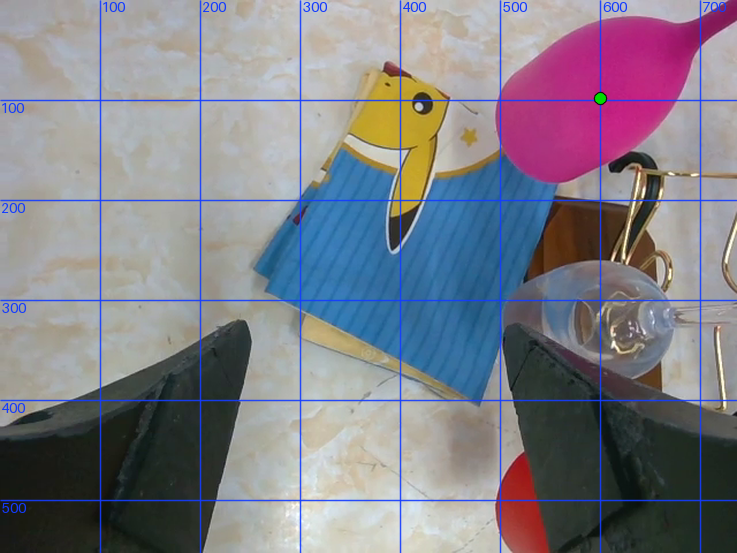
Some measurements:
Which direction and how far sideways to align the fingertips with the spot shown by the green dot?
My estimate is 11.5 centimeters to the right.
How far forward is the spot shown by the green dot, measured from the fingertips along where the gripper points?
14.0 centimeters forward.
